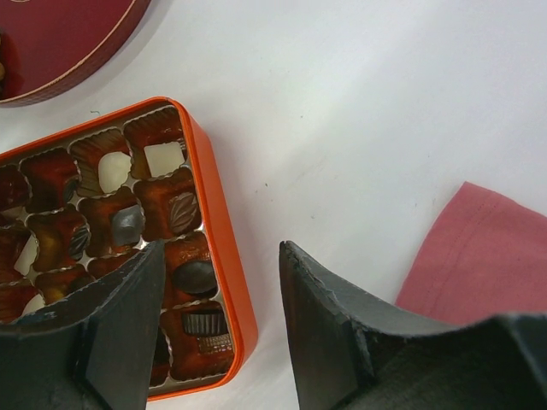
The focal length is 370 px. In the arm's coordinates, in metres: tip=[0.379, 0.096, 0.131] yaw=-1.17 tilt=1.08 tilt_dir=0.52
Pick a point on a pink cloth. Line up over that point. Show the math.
Pink cloth: at (502, 262)
Spot straight below the gripper: (258, 258)
Error right in the image ≈ 0.153 m
Error up in the image ≈ -0.004 m
Image right, in the arm's axes = (cos(yaw), sin(yaw)) = (cos(-1.17), sin(-1.17)) = (0.390, -0.921)
Image up, in the arm's axes = (-sin(yaw), cos(yaw)) = (0.921, 0.390)
Move = error right × image right + error up × image up = 0.153 × (0.390, -0.921) + (-0.004) × (0.921, 0.390) = (0.056, -0.142) m
New position = tip + move = (0.379, 0.096) + (0.056, -0.142) = (0.435, -0.046) m
Distance to move = √(0.056² + (-0.142)²) = 0.153 m
Lined up before the move (within 0.02 m)? 0.153 ≥ 0.02, so no
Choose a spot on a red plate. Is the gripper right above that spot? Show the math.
Red plate: at (64, 36)
Spot straight below the gripper: (258, 258)
Error right in the image ≈ -0.174 m
Error up in the image ≈ 0.201 m
Image right, in the arm's axes = (cos(yaw), sin(yaw)) = (cos(-1.17), sin(-1.17)) = (0.390, -0.921)
Image up, in the arm's axes = (-sin(yaw), cos(yaw)) = (0.921, 0.390)
Move = error right × image right + error up × image up = -0.174 × (0.390, -0.921) + 0.201 × (0.921, 0.390) = (0.117, 0.239) m
New position = tip + move = (0.379, 0.096) + (0.117, 0.239) = (0.496, 0.335) m
Distance to move = √(0.117² + 0.239²) = 0.266 m
Lined up (within 0.02 m)? 0.266 ≥ 0.02, so no
